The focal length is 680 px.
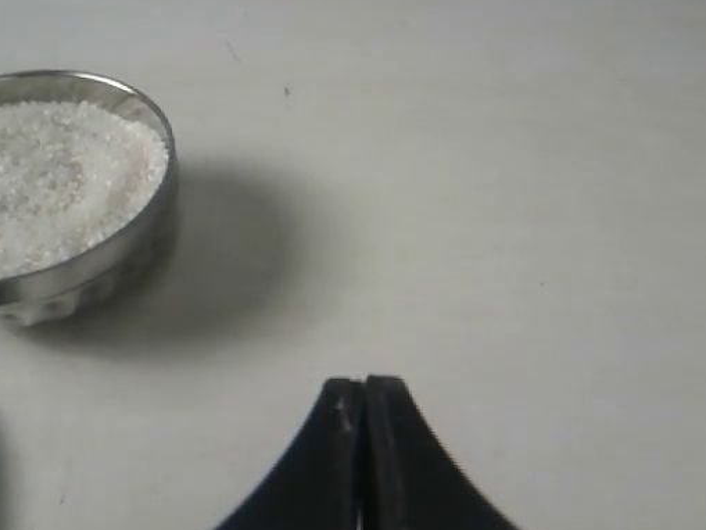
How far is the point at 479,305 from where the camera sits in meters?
0.346

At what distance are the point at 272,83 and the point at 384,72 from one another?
7.8 centimetres

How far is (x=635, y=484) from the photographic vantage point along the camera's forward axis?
0.945 ft

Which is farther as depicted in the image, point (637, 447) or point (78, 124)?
point (78, 124)

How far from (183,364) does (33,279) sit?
3.09 inches

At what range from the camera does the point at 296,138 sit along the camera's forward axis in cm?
42.6

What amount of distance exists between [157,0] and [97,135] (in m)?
0.224

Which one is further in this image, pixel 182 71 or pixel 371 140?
pixel 182 71

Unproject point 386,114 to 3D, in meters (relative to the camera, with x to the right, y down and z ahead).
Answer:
(0.022, -0.098, 0.443)

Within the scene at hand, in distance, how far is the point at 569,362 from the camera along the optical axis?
0.325 metres

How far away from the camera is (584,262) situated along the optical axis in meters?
0.365

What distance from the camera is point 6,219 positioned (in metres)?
0.299

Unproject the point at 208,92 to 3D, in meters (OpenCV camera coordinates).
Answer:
(-0.095, -0.114, 0.453)

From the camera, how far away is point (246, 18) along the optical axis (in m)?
0.510

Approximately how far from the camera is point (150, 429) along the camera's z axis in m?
0.301

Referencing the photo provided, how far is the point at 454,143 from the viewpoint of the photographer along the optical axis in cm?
42.5

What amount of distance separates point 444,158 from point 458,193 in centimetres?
3.1

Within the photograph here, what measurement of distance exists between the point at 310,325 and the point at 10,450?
0.137 metres

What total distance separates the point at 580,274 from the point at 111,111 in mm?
259

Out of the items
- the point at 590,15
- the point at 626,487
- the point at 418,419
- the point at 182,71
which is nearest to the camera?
the point at 418,419

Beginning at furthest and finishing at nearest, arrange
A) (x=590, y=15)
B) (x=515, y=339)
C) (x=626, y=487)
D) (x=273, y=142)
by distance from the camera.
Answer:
1. (x=590, y=15)
2. (x=273, y=142)
3. (x=515, y=339)
4. (x=626, y=487)

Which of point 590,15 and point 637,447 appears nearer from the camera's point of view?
point 637,447

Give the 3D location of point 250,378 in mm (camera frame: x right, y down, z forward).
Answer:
(-47, 52, 318)
